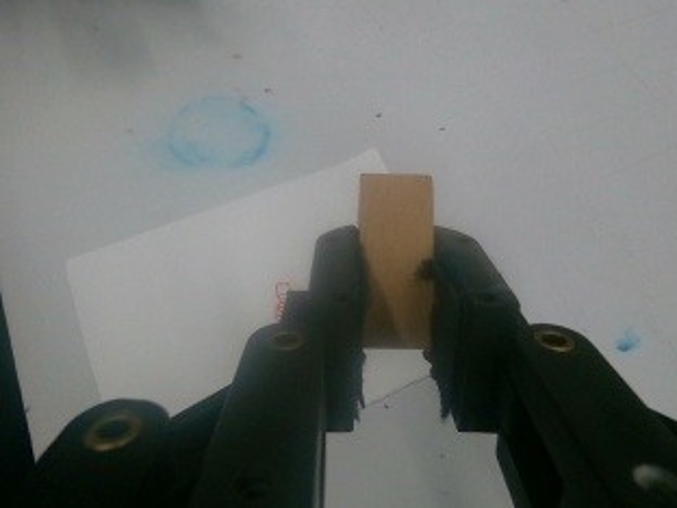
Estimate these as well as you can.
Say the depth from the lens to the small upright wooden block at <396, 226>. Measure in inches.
~3.8 in
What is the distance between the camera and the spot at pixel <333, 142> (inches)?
~9.2 in
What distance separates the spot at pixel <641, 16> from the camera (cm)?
~29.7 cm
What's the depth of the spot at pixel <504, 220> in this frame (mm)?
~221 mm
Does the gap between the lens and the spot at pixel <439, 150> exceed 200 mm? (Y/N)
Y
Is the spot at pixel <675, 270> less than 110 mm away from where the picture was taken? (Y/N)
N
